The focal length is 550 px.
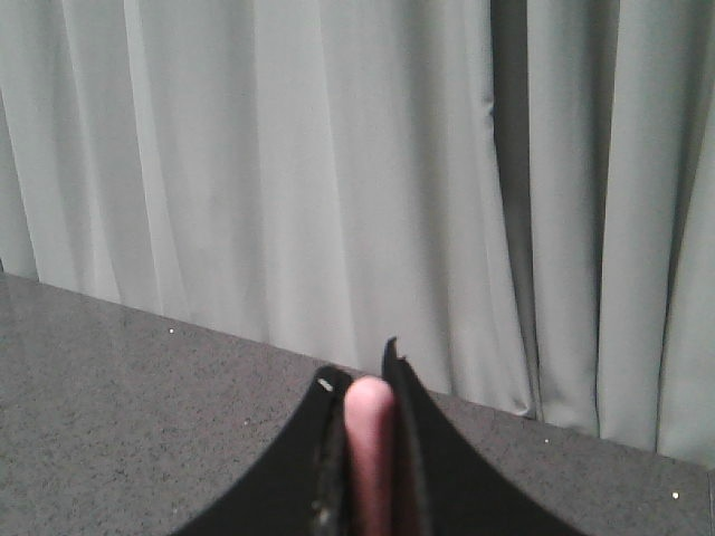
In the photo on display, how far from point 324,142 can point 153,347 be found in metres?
0.349

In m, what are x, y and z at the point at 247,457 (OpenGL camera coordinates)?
(-0.098, -0.187, -0.512)

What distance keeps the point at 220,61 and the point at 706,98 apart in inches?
18.83

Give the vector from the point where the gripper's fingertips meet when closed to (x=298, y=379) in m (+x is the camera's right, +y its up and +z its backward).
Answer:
(-0.066, -0.111, -0.517)

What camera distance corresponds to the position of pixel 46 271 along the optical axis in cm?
91.9

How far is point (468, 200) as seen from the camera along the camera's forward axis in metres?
0.528

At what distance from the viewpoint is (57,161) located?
0.825 metres

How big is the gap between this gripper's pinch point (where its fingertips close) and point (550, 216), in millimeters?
406

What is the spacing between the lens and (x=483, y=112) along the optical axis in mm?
473

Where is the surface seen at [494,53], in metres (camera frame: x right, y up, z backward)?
(0.120, 0.172, -0.472)

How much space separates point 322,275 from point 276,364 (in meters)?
0.124

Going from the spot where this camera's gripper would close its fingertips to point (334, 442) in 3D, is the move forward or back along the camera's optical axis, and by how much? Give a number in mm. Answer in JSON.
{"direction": "back", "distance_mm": 33}

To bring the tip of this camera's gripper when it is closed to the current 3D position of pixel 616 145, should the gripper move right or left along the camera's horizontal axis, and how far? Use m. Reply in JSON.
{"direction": "right", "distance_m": 0.207}

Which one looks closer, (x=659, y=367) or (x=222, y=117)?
(x=659, y=367)

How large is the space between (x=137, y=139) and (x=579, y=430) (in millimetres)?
631

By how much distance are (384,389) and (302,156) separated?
54.6 cm

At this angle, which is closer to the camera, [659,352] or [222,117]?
[659,352]

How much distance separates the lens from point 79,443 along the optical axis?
535mm

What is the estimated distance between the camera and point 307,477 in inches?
2.87

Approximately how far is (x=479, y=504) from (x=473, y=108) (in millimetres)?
449

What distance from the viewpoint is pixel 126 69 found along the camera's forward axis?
70.9cm

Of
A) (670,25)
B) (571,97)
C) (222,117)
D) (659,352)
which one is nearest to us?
(670,25)

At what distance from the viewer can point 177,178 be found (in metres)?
0.701

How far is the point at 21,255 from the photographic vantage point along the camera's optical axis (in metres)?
0.946

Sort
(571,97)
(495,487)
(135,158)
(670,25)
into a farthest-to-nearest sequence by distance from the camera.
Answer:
1. (135,158)
2. (571,97)
3. (670,25)
4. (495,487)

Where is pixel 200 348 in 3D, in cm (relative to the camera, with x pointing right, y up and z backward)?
(-19.6, -12.0, -70.4)

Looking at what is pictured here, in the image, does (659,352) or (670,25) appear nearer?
(670,25)
